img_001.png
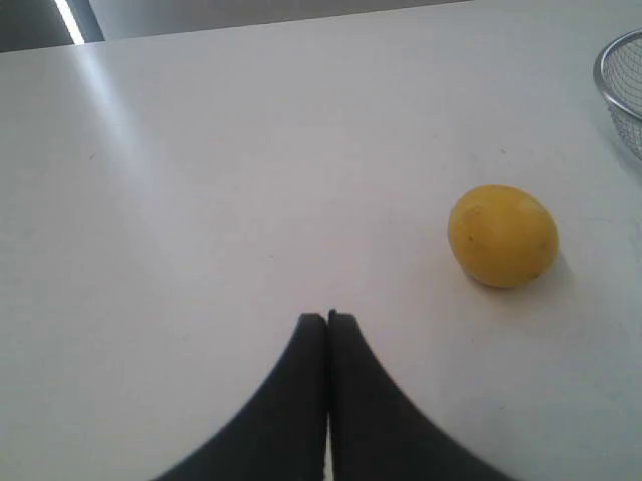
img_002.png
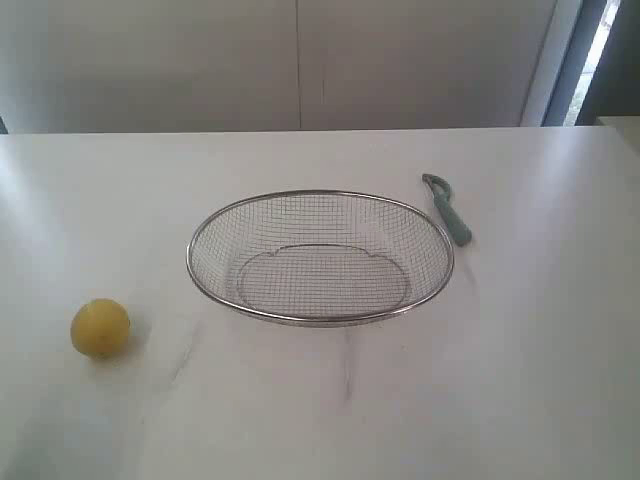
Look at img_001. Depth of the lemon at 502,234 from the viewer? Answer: 10.3 inches
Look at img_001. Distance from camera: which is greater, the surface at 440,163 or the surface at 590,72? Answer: the surface at 590,72
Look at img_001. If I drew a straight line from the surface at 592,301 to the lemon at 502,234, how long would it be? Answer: 2.7 inches
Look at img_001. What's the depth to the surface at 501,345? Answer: 10.3 inches
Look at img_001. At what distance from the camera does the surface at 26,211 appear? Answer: 16.0 inches
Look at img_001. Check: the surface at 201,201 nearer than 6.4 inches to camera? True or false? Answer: false
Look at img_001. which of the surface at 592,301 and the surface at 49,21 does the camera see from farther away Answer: the surface at 49,21
